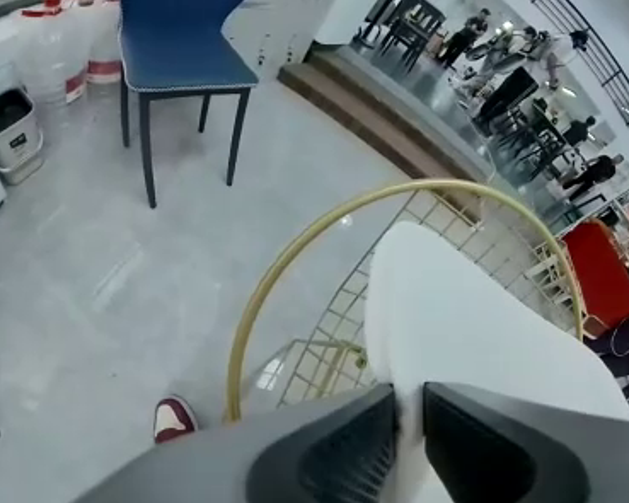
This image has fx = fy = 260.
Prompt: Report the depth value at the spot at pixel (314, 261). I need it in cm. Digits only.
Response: 101.9

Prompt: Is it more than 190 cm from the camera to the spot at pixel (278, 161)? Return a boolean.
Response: False

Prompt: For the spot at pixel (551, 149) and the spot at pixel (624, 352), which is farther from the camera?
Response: spot at pixel (551, 149)

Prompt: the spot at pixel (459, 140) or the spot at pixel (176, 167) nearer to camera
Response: spot at pixel (176, 167)

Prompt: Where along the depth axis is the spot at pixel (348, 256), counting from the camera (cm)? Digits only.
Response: 109.5

